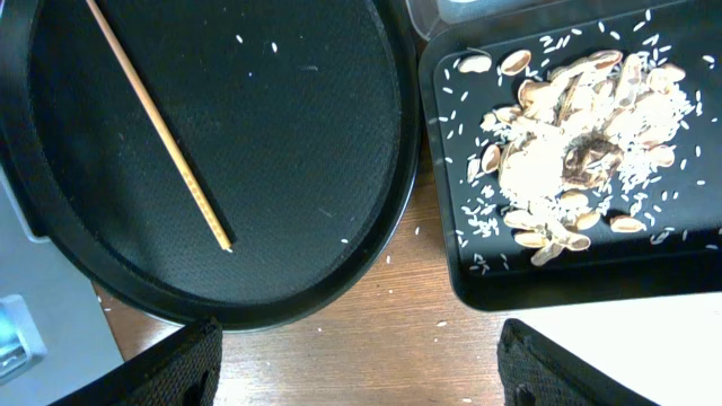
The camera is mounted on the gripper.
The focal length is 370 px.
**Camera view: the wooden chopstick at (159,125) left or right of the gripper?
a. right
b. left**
b

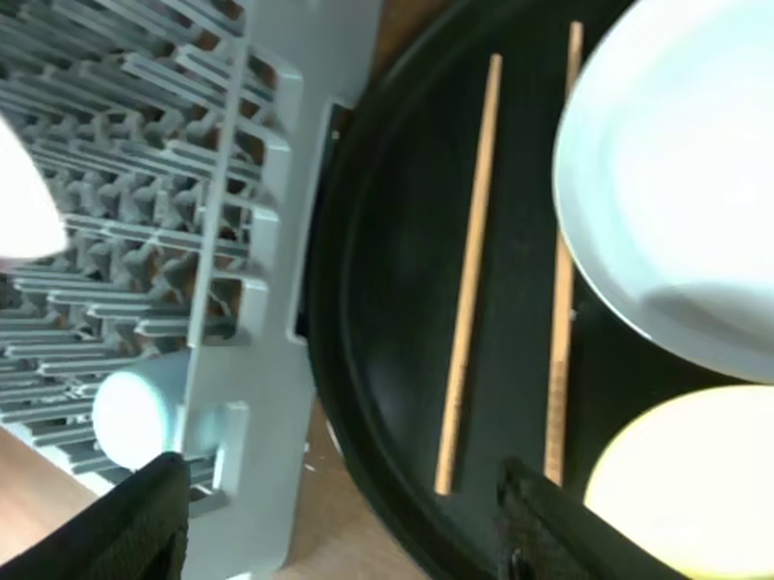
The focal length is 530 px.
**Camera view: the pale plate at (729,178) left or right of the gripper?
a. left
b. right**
b

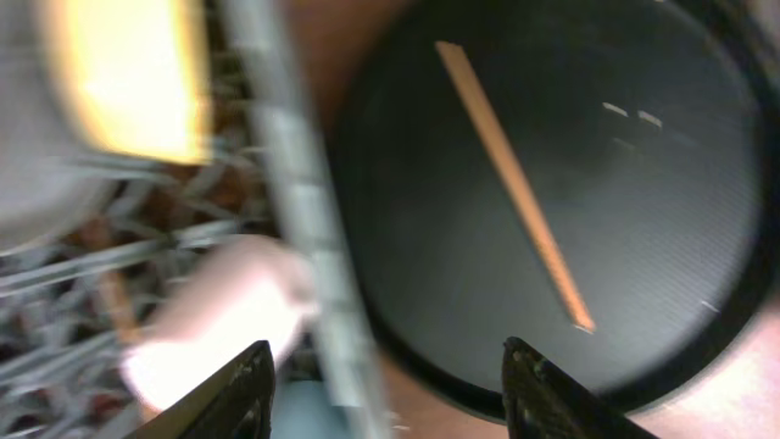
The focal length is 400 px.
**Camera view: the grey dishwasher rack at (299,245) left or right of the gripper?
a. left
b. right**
a

